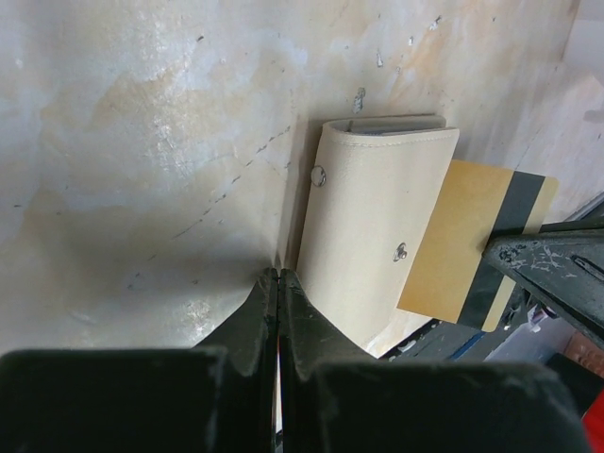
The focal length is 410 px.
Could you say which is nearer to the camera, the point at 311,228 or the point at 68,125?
the point at 68,125

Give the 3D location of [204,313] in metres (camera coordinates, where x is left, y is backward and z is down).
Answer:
(0.034, -0.138, 0.030)

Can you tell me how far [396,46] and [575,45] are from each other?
0.151 meters

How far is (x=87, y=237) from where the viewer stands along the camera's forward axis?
0.326ft

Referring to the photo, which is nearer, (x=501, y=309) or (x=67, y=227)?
(x=67, y=227)

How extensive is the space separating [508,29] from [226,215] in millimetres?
157

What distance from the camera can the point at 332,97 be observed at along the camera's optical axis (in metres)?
0.134

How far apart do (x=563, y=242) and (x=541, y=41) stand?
4.17 inches

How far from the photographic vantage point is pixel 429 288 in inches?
8.15

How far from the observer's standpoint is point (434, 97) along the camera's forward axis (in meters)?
0.172

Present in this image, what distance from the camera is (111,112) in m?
0.091

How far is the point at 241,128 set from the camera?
0.116 metres

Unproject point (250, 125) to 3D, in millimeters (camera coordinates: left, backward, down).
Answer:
(15, -118, -29)

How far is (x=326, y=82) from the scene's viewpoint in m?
0.130

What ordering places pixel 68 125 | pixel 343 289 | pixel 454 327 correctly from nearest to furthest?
1. pixel 68 125
2. pixel 343 289
3. pixel 454 327

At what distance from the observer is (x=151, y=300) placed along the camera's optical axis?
12.1 centimetres

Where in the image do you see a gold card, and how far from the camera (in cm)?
(462,241), 19.8 cm

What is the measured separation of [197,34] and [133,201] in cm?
4.4
